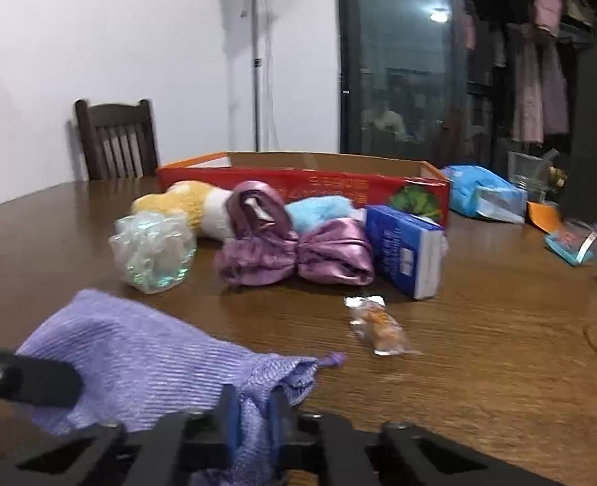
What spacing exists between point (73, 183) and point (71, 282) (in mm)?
751

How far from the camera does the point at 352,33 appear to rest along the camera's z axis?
1.895 m

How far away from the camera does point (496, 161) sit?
10.820 feet

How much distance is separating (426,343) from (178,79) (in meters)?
1.632

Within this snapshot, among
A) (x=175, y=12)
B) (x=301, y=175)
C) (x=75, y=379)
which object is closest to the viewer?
(x=75, y=379)

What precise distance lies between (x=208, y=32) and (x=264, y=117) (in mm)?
547

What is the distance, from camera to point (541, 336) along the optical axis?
23.1 cm

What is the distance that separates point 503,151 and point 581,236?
326.7 centimetres

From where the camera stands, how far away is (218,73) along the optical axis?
191.8 cm

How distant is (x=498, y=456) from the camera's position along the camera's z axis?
0.135 meters

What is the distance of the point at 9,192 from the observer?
77.3 centimetres

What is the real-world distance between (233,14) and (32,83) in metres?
1.404

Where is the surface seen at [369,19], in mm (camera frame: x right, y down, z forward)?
(420, -1243, 1895)

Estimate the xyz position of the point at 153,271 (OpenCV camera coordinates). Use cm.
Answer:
(-10.5, 1.9, 27.1)

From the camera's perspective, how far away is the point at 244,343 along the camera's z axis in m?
0.216

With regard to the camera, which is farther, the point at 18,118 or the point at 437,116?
the point at 437,116

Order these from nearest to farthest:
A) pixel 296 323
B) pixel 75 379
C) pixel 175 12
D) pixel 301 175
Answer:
pixel 75 379 < pixel 296 323 < pixel 301 175 < pixel 175 12

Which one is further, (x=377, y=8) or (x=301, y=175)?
(x=377, y=8)

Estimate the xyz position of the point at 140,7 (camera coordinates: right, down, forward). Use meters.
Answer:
(-0.548, -0.914, 1.196)

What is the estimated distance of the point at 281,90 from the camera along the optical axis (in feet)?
6.425

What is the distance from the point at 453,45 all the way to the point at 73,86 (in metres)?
1.821

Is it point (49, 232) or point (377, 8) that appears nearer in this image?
point (49, 232)

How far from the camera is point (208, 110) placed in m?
1.847
